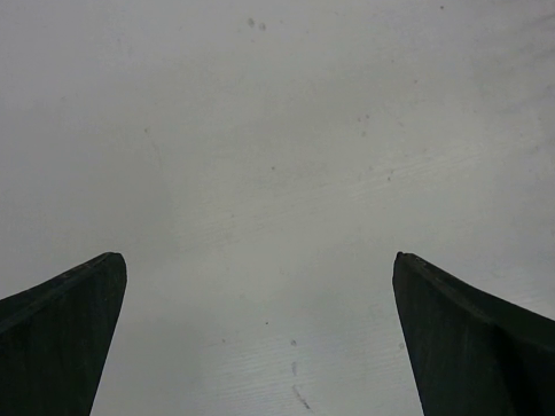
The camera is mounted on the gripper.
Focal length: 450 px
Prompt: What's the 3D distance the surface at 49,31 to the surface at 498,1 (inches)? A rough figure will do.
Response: 16 inches

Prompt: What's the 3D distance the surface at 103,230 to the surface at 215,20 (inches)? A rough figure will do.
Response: 9 inches

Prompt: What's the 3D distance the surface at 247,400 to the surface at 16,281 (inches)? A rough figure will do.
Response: 9 inches

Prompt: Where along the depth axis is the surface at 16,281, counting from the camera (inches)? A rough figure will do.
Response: 16 inches

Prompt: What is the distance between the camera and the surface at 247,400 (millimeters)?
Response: 384 millimeters

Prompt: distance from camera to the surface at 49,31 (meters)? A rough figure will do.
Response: 0.42 meters

